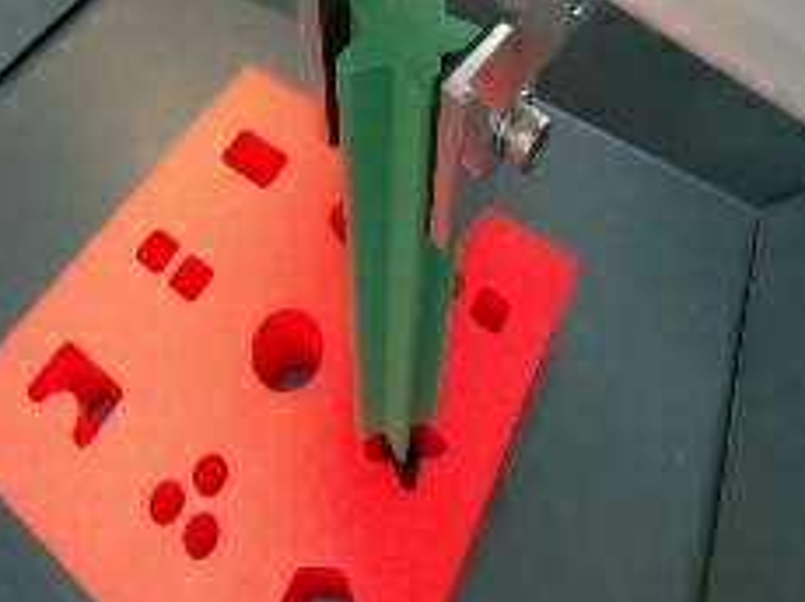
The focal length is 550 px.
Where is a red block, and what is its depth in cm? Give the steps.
Position in the image: (173, 418)
Edges: (54, 287), (467, 537)
Size in the image = √((467 − 54)² + (537 − 287)²) = 483 px
True size ≈ 22.3 cm
Depth = focal length × true size / size in the image = 550 × 22.3 / 483 = 25.4 cm
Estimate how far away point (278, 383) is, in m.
0.307
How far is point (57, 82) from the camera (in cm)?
41.8
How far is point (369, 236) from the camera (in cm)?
15.4
